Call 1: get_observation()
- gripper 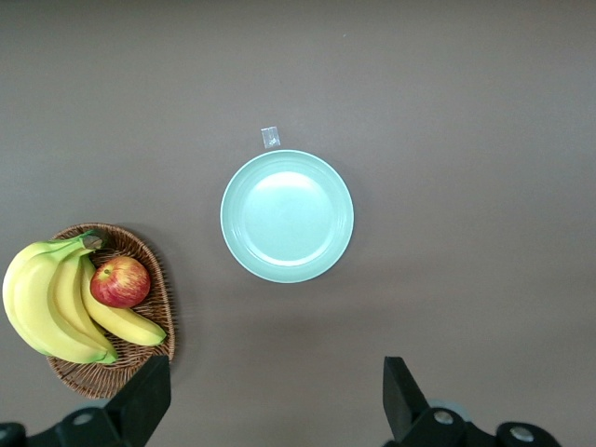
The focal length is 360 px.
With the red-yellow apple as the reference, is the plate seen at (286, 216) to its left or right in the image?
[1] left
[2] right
2
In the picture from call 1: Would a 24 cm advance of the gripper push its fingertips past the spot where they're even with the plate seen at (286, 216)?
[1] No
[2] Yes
1
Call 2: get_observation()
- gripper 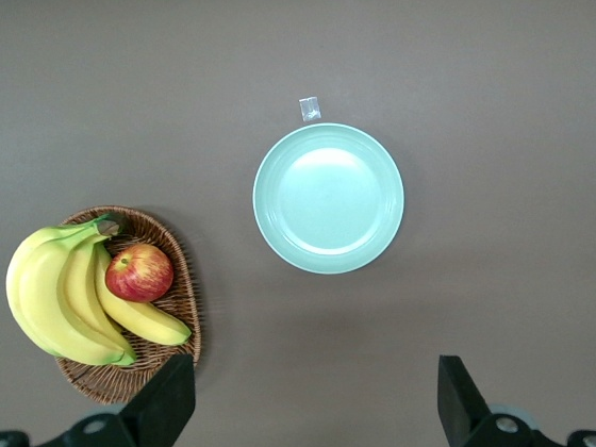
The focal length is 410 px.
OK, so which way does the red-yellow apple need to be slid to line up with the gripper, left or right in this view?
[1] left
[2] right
2
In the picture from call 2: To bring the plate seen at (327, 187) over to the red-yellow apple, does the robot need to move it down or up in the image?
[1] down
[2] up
1
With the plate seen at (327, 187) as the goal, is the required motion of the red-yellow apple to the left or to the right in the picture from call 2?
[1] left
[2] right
2
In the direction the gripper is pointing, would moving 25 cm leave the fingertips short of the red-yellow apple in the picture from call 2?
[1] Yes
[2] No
1
